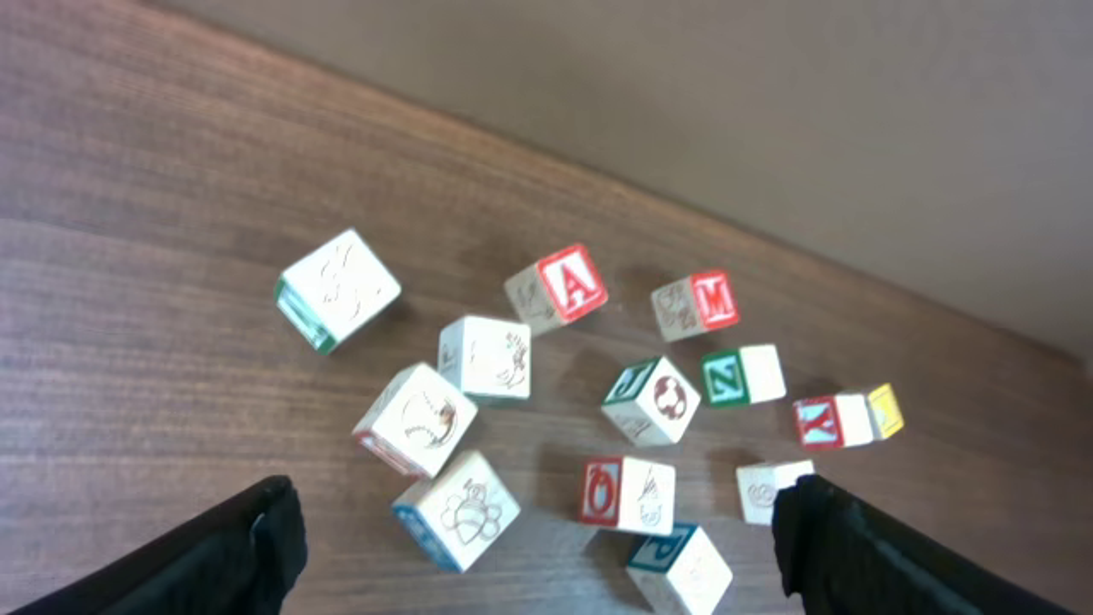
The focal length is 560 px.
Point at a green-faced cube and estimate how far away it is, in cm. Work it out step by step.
Position in the image: (742, 373)
Edge pixels: (704, 385), (779, 369)
Size in the image = sqrt((779 - 704)^2 + (385 - 369)^2) = 77 px
True size: about 4.1 cm
Depth = focal length * true size / size in the image = 560 * 4.1 / 77 = 29.8 cm
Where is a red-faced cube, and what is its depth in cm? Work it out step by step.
Position in the image: (555, 291)
Edge pixels: (517, 310), (596, 270)
Size in the image = sqrt((596 - 517)^2 + (310 - 270)^2) = 89 px
True size: about 4.1 cm
Depth = focal length * true size / size in the image = 560 * 4.1 / 89 = 25.8 cm
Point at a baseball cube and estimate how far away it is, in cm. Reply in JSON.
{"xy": [412, 427], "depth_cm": 19.6}
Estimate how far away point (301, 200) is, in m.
0.225
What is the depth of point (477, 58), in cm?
24.7
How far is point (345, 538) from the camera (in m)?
0.201
